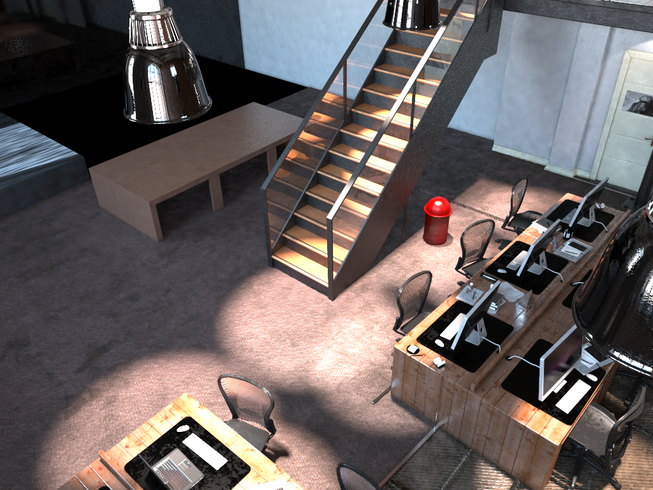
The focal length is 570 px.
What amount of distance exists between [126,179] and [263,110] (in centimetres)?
329

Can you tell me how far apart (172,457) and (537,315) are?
3.86 meters

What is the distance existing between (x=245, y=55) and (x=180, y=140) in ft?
20.1

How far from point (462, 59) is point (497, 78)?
330 cm

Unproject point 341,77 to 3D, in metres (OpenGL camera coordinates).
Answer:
(0.20, 2.29, -7.73)

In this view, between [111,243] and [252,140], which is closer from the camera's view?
[111,243]

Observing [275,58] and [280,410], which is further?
[275,58]

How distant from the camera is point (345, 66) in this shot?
771 cm

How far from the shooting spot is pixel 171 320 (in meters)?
7.21

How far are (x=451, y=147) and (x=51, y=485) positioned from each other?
8748 millimetres

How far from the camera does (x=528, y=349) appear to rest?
5687 mm

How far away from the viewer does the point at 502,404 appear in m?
5.14

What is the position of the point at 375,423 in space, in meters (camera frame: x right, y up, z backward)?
(0.51, -1.86, -5.87)

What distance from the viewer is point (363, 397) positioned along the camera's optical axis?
6.13 meters

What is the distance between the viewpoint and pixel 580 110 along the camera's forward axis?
30.9 ft

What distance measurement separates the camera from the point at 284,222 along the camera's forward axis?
26.1ft

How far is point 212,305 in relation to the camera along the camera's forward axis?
24.4ft

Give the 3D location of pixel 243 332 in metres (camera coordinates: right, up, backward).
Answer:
(-1.02, -1.09, -7.01)

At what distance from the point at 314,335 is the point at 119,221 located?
4165 mm

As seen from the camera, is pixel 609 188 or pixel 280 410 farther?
pixel 609 188

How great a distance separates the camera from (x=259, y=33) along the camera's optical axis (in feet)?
47.1

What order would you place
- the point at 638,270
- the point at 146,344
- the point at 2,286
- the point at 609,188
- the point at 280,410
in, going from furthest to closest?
the point at 609,188
the point at 2,286
the point at 146,344
the point at 280,410
the point at 638,270

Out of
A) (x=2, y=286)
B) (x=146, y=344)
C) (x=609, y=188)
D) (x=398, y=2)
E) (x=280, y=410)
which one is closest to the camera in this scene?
(x=398, y=2)
